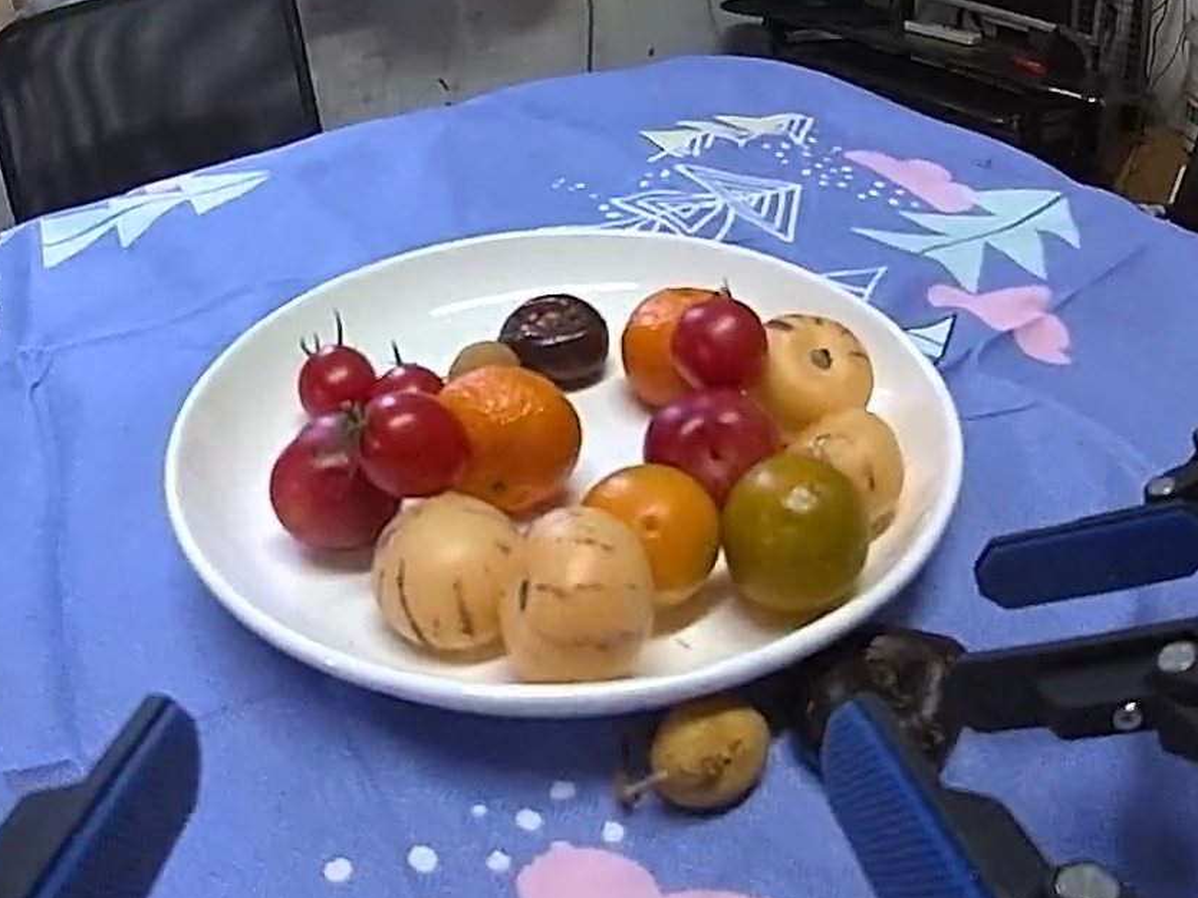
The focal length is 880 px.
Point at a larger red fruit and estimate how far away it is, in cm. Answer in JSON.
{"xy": [329, 505], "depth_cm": 24.1}
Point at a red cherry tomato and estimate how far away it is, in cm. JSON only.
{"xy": [720, 342], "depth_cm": 26.0}
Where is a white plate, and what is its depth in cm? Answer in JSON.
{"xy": [440, 298], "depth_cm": 36.7}
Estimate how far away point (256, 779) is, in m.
0.207
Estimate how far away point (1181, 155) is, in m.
1.133
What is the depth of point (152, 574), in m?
0.269
